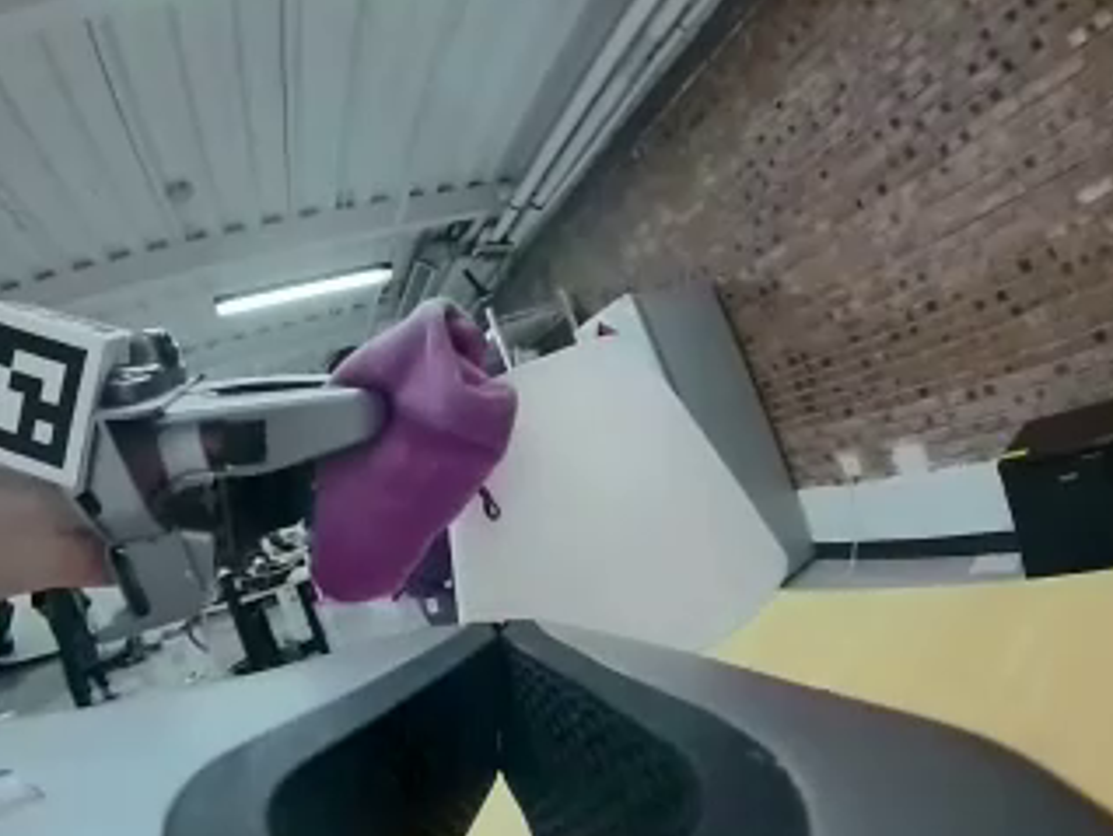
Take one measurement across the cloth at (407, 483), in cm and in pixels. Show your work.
Real size ≈ 14.6 cm
Opposite edges: (385, 598), (442, 303)
Apparent size = √((442 − 385)² + (598 − 303)²) = 300 px
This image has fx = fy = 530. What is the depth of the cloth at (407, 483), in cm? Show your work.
Depth = focal length × real size ÷ apparent size = 530 × 14.6 ÷ 300 = 25.8 cm
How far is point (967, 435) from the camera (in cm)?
156.4
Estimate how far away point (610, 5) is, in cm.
232.4
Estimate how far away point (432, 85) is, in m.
2.52
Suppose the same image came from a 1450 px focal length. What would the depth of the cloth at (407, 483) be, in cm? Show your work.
Depth = focal length × real size ÷ apparent size = 1450 × 14.6 ÷ 300 = 70.6 cm
